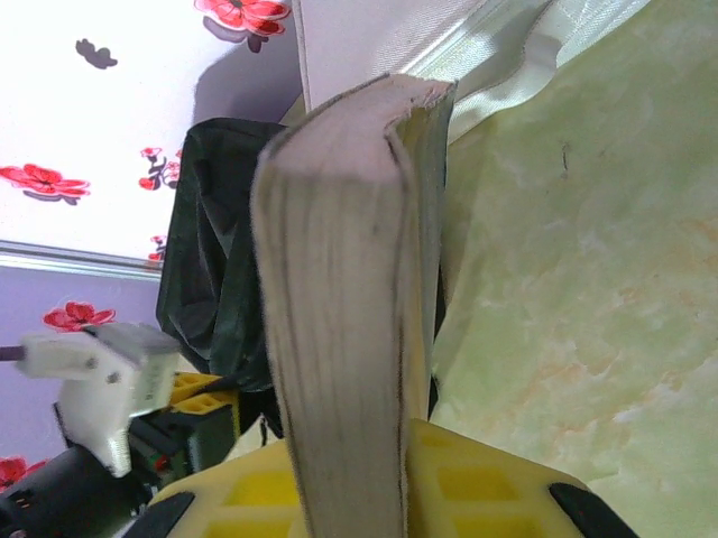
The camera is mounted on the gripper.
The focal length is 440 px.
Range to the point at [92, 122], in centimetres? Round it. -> About 58cm
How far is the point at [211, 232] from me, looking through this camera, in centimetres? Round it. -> About 50cm
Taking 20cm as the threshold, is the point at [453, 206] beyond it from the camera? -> Yes
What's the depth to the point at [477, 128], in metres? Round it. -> About 0.34m
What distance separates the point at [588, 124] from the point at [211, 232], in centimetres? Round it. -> About 39cm
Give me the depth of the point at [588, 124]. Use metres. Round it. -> About 0.27m
